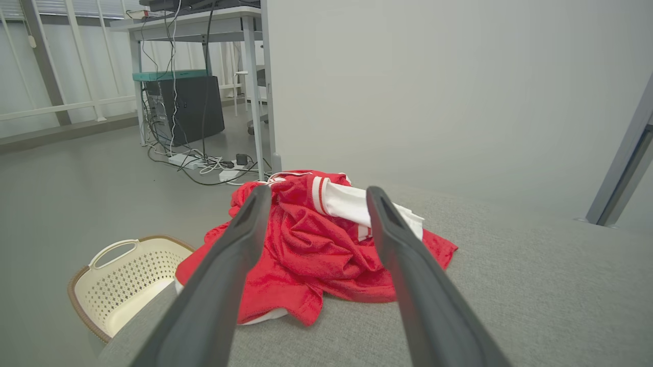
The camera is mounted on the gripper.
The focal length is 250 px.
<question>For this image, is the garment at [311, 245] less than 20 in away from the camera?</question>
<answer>Yes.</answer>
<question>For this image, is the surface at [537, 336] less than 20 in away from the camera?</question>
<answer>Yes.</answer>
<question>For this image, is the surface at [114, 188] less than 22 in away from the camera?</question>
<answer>No.</answer>
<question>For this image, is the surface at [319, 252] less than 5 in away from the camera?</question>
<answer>No.</answer>
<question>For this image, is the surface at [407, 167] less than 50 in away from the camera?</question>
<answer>Yes.</answer>
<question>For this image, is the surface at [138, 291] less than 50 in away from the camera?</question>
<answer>Yes.</answer>
